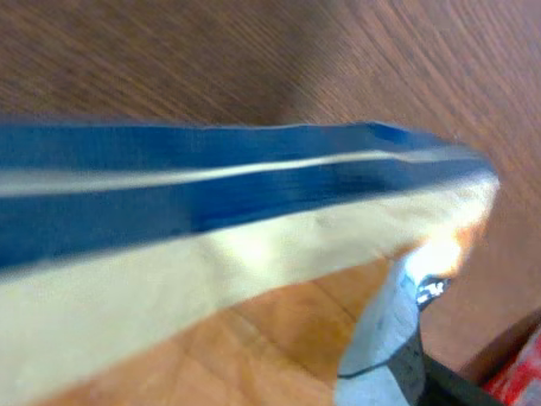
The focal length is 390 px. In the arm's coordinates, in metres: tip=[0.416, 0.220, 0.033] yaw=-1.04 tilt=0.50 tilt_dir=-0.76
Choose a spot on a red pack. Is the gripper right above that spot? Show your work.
Red pack: at (540, 386)
Going straight down, the gripper lands at: (168, 290)
Error right in the picture ~ 0.243 m
Error up in the picture ~ -0.118 m
Picture right, in the arm's axes = (cos(yaw), sin(yaw)) = (cos(-1.04), sin(-1.04)) = (0.506, -0.862)
Picture up, in the arm's axes = (-sin(yaw), cos(yaw)) = (0.862, 0.506)
Move = error right * picture right + error up * picture up = 0.243 * (0.506, -0.862) + (-0.118) * (0.862, 0.506) = (0.021, -0.269) m
Goal = tip + move = (0.416, 0.220) + (0.021, -0.269) = (0.437, -0.049) m
Length of the move = sqrt(0.021**2 + (-0.269)**2) = 0.270 m
Lined up (within 0.02 m)? 0.270 >= 0.02, so no
